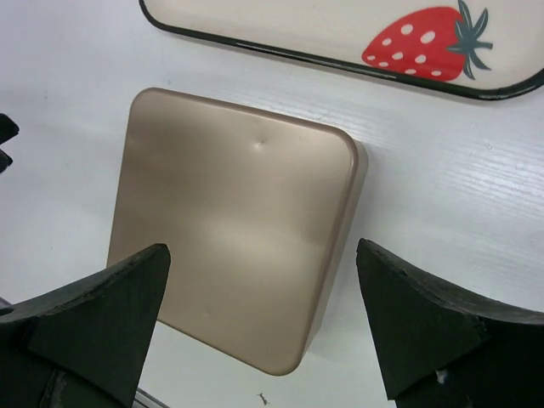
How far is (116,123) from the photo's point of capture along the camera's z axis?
359mm

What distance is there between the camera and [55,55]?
38.4 centimetres

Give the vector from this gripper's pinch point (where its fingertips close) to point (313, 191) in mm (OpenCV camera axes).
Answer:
(31, -29, 68)

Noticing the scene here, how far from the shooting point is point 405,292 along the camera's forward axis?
95mm

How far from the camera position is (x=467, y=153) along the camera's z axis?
24.2cm

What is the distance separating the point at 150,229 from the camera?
0.869ft

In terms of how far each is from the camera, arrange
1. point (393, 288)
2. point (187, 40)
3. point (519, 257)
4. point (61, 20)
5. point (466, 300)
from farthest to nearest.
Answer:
point (61, 20) → point (187, 40) → point (519, 257) → point (393, 288) → point (466, 300)

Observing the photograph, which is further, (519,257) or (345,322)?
(345,322)

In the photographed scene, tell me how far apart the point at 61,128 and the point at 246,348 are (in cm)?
33.3

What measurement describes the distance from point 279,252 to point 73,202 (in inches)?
11.50

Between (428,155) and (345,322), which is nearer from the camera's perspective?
(428,155)

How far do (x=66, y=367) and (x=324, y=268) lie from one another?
0.166 m

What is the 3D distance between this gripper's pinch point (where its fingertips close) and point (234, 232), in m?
0.092

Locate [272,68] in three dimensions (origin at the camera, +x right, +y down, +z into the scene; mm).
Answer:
(-1, -120, 291)

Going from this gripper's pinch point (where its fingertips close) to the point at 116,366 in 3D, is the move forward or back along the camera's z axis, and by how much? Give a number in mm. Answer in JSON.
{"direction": "back", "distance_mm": 50}

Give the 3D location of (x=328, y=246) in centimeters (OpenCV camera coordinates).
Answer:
(3.5, 2.6, 21.7)

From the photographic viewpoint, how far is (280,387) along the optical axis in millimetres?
313

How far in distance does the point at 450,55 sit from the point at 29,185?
1.565ft

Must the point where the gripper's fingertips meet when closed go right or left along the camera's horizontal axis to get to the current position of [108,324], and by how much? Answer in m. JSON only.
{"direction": "left", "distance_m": 0.042}

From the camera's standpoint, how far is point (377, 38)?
25.5cm

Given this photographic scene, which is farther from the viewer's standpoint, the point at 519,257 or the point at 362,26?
the point at 362,26

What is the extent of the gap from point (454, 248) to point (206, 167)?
194 mm

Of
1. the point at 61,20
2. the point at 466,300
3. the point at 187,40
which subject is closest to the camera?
the point at 466,300

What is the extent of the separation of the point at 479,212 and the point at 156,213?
242 mm

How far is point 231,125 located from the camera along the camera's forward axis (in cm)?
23.4

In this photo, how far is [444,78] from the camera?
0.778 ft

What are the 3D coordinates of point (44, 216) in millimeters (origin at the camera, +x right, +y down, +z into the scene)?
(-284, 12, 412)
